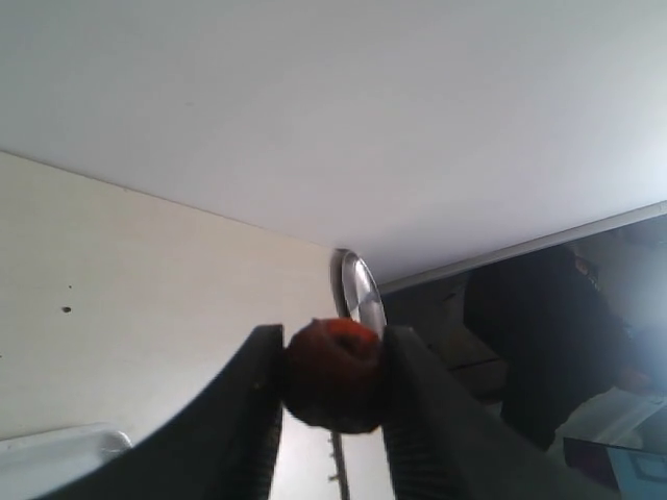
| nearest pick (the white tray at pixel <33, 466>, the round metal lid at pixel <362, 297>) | the white tray |
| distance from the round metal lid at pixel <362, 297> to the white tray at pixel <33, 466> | 27.5 inches |
